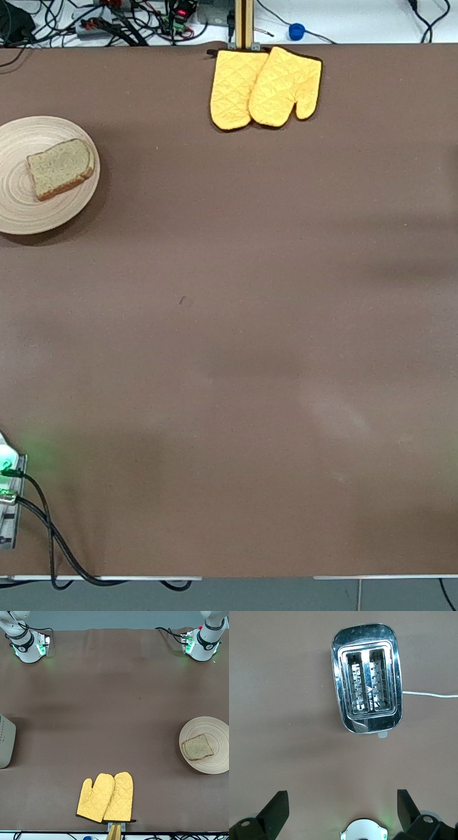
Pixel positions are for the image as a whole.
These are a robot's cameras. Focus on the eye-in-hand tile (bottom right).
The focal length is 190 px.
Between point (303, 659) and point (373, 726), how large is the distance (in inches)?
12.88

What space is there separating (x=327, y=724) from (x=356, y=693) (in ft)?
0.529

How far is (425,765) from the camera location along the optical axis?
25.58 inches

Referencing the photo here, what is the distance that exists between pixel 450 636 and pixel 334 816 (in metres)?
0.752

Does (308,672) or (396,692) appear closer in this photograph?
(396,692)

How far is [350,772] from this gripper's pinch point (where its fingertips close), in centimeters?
52.6

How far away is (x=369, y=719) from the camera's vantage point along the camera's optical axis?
442mm

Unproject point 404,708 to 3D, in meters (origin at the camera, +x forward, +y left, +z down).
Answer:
(0.607, -0.206, -0.055)

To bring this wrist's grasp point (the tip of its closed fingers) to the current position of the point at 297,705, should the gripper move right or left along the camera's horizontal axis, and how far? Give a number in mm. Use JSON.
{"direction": "left", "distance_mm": 155}

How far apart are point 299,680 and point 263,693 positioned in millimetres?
131

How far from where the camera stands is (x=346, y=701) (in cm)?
43.9

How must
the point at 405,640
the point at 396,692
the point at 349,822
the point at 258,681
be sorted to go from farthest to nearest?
the point at 349,822 > the point at 258,681 > the point at 405,640 > the point at 396,692

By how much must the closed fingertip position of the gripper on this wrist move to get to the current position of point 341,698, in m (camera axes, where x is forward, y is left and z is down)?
(0.274, 0.004, -0.124)

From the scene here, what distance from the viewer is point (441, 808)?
0.688m

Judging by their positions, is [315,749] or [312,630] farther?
[315,749]

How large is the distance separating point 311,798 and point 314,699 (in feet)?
1.243

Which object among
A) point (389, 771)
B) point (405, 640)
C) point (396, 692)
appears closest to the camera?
point (396, 692)

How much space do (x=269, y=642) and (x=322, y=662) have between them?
17.4 centimetres

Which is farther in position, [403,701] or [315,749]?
[315,749]

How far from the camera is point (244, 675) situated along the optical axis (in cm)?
61.9

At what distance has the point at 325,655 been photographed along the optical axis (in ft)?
1.927

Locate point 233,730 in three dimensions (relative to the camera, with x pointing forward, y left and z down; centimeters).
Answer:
(66.6, 38.5, 1.8)

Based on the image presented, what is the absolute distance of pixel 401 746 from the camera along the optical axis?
25.17 inches

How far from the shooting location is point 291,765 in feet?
2.249

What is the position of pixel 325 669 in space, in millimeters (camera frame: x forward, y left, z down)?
(597, 58, -180)

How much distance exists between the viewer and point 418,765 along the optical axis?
2.137 ft

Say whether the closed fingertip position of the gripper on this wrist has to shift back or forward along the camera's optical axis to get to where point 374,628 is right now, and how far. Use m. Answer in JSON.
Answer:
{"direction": "forward", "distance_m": 0.233}
